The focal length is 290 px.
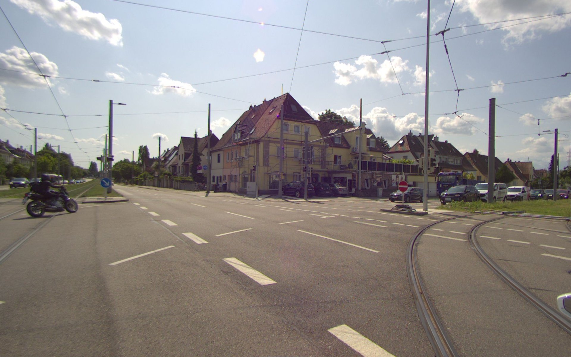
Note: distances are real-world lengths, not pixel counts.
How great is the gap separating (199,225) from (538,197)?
3690cm

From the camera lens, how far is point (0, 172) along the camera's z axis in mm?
67653

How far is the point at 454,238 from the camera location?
8.02 meters

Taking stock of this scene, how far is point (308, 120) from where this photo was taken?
37.9 meters

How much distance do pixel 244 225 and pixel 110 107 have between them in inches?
1050

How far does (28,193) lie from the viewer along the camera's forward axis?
10664 millimetres

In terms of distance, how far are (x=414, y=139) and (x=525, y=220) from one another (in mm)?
49094

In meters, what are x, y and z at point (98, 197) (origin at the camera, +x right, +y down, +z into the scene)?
(-11.30, 0.99, 17.48)

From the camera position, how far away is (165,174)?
59.8 metres

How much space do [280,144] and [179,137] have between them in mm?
46784

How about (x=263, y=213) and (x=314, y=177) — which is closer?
(x=263, y=213)

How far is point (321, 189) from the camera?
31.9 m

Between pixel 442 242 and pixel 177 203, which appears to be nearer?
pixel 442 242

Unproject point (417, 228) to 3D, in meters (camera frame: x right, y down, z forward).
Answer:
(4.22, 1.51, 9.49)

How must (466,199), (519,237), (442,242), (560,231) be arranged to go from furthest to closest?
(466,199) > (560,231) > (519,237) > (442,242)

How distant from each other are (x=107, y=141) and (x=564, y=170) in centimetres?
10280

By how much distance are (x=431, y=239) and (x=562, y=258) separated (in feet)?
8.11

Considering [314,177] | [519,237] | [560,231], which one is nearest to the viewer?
[519,237]

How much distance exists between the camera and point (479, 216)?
45.7 feet

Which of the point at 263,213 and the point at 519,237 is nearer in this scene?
the point at 519,237

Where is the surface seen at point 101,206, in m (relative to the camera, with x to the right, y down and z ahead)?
(-8.16, 1.07, 12.81)

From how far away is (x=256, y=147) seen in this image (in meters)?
34.8

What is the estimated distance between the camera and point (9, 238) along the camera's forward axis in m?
6.53
